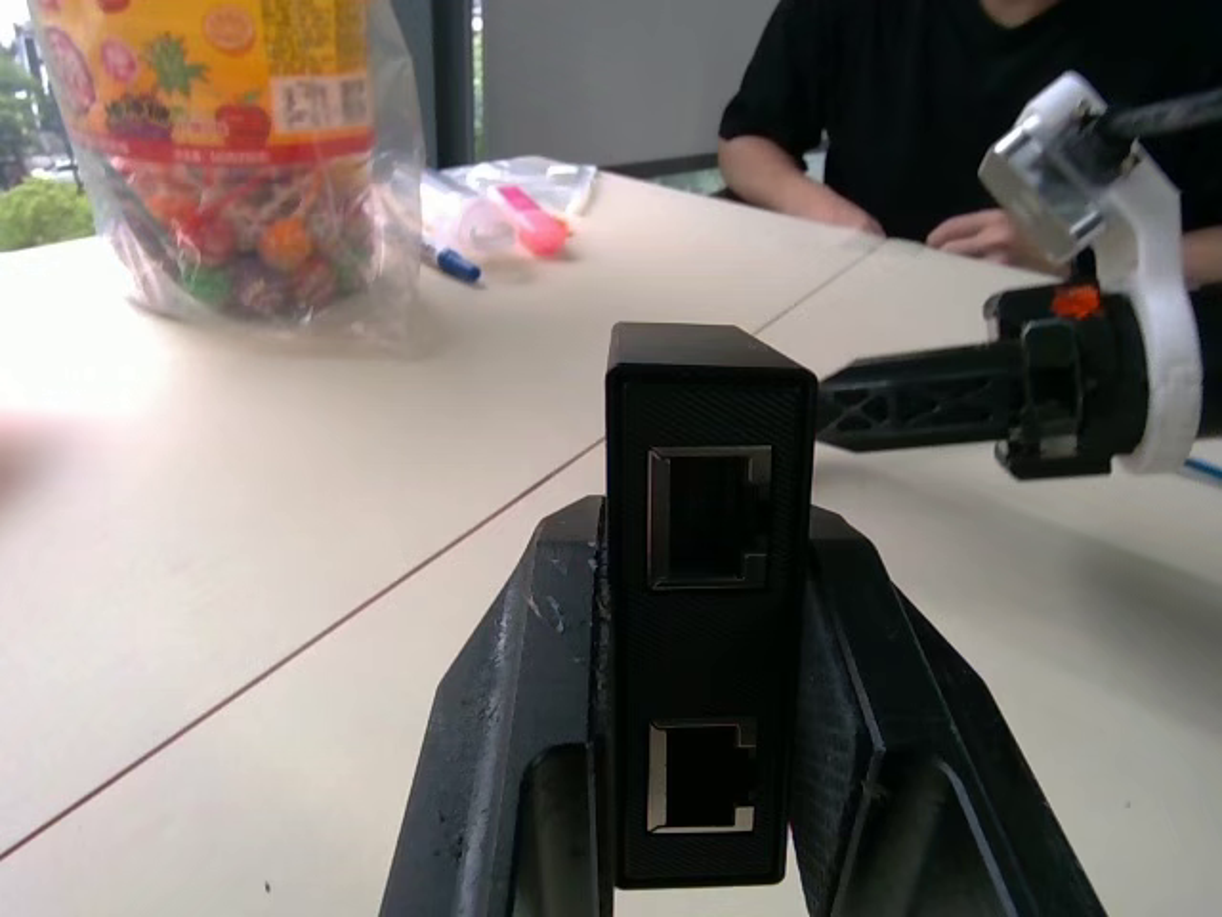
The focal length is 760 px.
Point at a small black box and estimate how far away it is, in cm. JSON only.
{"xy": [703, 633], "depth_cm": 7.4}
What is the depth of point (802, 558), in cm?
7.4
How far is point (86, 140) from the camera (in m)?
0.322
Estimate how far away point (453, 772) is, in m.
0.059
